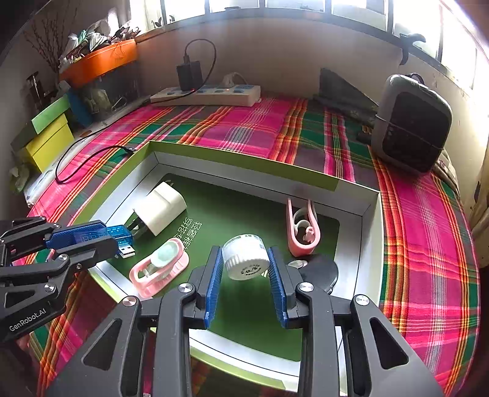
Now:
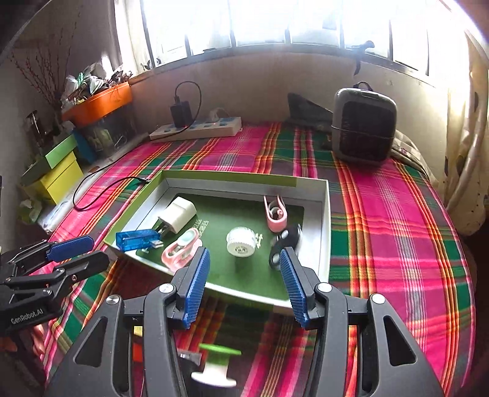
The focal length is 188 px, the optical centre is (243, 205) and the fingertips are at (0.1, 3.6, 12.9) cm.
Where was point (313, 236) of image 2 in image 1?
[348, 269]
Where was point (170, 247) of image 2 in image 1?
[141, 264]
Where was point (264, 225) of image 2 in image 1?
[277, 241]
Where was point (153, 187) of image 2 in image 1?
[136, 162]
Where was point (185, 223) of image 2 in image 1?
[167, 222]
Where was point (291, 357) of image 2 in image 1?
out of view
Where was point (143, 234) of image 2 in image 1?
[112, 233]
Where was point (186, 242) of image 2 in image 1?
[164, 262]
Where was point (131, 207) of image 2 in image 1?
[108, 186]
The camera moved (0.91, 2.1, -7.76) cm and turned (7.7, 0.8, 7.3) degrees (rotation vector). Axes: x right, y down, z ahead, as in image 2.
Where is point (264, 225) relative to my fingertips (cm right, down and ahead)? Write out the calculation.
Match in image 1: (277, 241)
Lens distortion: small
With the camera's turn undone = (277, 241) rotated by (-7.7, -0.8, -7.3) degrees = (281, 263)
Disparity in y = 263 - 225 = 38 px
Pixels from centre = 263 - 205 = 58 px
Depth = (focal length * move down - pixels from centre * move ahead) / disparity = (188 * 2.1 - 58 * (-7.76)) / 38 = (394.8 - (-450.08)) / 38 = 844.88 / 38 = 22.2 cm
Right of the camera = (x - centre x) * depth / focal length = (264 - 243) * 22.2 / 188 = 2.5 cm
Down from the camera = (y - centre y) * depth / focal length = (225 - 205) * 22.2 / 188 = 2.4 cm
Offset = (right, down, depth) - fingertips = (2.5, 2.4, 22.2) - (0.1, 3.6, 12.9) = (2.4, -1.2, 9.3) cm
Would closing now pinch that exact spot? no
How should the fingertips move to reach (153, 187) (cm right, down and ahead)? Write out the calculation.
Match in image 1: (136, 162)
Lens distortion: too large to triangulate
Depth: about 26.3 cm
Right of the camera: about -13.7 cm
Down from the camera: about -2.7 cm
Offset = (right, down, depth) - fingertips = (-13.7, -2.7, 26.3) - (0.1, 3.6, 12.9) = (-13.8, -6.3, 13.4) cm
Would closing now pinch that exact spot? no
